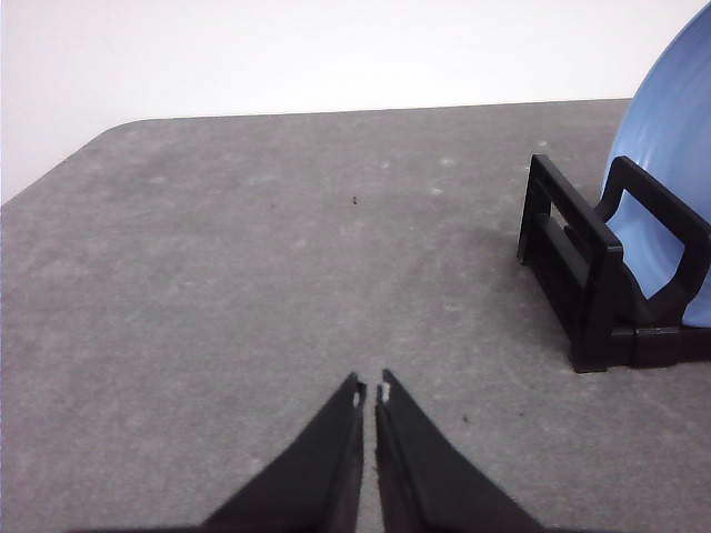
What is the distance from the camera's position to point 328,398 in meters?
0.270

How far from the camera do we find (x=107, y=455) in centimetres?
24.7

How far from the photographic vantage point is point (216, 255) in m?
0.398

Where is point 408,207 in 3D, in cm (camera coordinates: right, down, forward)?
(3.4, -5.2, 45.1)

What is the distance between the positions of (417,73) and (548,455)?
558 millimetres

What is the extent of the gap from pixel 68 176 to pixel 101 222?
14.6 centimetres

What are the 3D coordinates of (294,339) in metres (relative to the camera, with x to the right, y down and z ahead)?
(-0.046, 0.046, 0.311)

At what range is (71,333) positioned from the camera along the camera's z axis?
32.7cm

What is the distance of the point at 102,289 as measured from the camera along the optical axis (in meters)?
0.367

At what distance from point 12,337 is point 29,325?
12 mm

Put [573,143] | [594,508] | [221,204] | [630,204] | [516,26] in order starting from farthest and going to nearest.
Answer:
[516,26] → [573,143] → [221,204] → [630,204] → [594,508]

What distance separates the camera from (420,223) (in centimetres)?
42.4

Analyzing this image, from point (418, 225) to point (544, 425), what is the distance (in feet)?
0.693

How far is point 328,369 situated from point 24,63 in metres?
0.673

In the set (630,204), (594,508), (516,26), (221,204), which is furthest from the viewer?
(516,26)

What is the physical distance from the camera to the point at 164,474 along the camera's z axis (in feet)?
0.777

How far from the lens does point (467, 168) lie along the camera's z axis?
0.517 m

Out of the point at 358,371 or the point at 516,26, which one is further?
the point at 516,26

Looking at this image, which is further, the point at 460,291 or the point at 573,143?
the point at 573,143

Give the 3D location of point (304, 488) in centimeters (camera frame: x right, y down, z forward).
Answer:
(-1.0, 3.3, 7.6)

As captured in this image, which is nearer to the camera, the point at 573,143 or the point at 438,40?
the point at 573,143

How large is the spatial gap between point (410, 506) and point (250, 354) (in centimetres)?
24.2

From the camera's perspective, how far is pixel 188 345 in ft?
1.020
